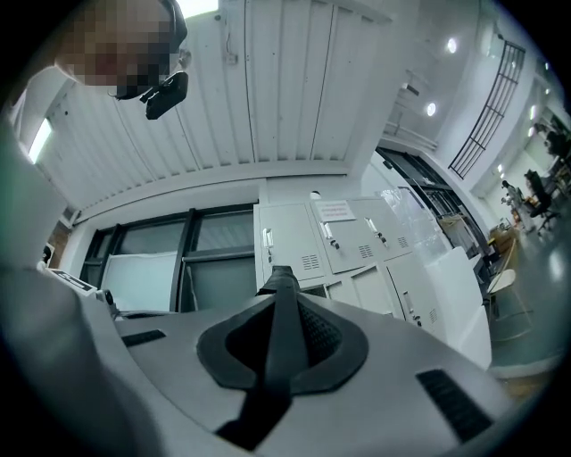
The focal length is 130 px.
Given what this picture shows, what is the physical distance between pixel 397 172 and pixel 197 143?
3.009m

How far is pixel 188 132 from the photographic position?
3.413 feet

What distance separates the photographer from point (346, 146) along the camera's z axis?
149.2cm

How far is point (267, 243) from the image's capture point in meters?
0.624

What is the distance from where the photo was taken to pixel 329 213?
725 mm

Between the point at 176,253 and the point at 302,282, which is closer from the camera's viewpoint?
the point at 302,282

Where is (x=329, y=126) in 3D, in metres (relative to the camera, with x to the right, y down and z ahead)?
(0.475, -1.127, 1.264)

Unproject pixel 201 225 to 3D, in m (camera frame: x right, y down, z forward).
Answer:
(-1.102, -0.022, 1.559)

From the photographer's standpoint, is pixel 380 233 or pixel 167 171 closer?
pixel 380 233

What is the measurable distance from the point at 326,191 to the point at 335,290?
47.90 inches

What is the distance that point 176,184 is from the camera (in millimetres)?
1353

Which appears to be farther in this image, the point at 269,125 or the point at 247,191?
the point at 247,191

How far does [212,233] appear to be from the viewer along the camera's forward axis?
4.974 feet

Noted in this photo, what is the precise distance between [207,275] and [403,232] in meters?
1.644

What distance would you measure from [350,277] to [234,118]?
158.3cm

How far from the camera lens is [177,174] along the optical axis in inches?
54.75

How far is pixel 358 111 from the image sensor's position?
1.113 meters
